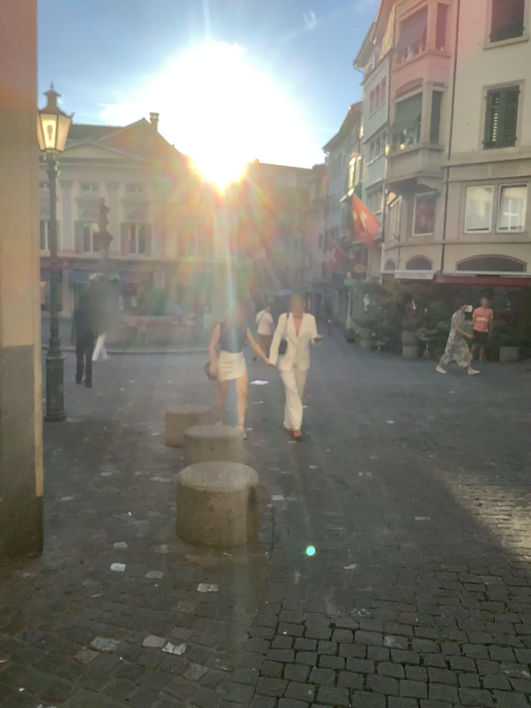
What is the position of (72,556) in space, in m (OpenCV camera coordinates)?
(-1.01, 1.09, 3.10)

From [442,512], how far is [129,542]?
2104 millimetres

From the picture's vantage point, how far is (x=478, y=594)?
2883 mm

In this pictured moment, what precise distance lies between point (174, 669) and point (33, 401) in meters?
1.46

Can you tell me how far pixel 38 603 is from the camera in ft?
8.61

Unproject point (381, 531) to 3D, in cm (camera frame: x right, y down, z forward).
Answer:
(73, 115, 370)

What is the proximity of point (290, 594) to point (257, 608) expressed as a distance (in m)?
0.22

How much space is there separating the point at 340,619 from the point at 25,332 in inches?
79.0

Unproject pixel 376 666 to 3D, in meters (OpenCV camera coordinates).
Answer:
(0.43, 1.23, 2.29)

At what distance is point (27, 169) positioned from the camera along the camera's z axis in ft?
9.48

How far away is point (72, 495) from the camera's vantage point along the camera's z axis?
407cm

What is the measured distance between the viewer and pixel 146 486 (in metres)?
4.38

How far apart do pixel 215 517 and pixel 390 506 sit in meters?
1.42

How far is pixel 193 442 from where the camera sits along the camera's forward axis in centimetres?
482

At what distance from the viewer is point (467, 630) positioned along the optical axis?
2.56 metres

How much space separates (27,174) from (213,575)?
219 centimetres

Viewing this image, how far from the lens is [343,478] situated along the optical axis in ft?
16.0

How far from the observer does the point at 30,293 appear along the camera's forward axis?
9.69ft
